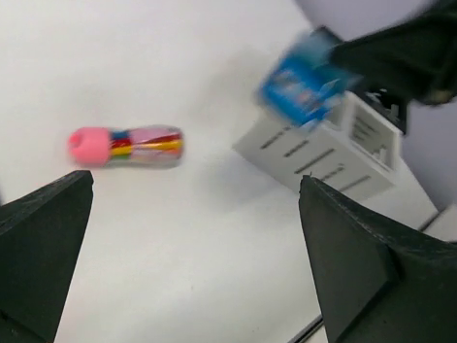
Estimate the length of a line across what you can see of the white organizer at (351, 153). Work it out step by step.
Actual span ≈ 20.7 cm
Edges: (248, 131), (398, 153)
Span in pixels = √((398 - 248)² + (153 - 131)²) = 152 px
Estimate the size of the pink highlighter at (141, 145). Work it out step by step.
Actual span ≈ 13.1 cm
Edges: (68, 146), (182, 145)
Span in pixels = √((182 - 68)² + (146 - 145)²) = 114 px
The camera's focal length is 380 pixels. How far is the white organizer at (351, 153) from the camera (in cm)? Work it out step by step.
Depth = focal length × actual span / span in pixels = 380 × 20.7 / 152 = 51.8 cm
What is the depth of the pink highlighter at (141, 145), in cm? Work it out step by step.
Depth = focal length × actual span / span in pixels = 380 × 13.1 / 114 = 43.7 cm
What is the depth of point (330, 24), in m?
0.862
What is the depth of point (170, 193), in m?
0.473
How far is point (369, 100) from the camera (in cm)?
55.3
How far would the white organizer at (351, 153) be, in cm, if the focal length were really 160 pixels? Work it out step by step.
Depth = focal length × actual span / span in pixels = 160 × 20.7 / 152 = 21.8 cm
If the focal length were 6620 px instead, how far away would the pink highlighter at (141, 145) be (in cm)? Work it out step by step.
Depth = focal length × actual span / span in pixels = 6620 × 13.1 / 114 = 760.7 cm
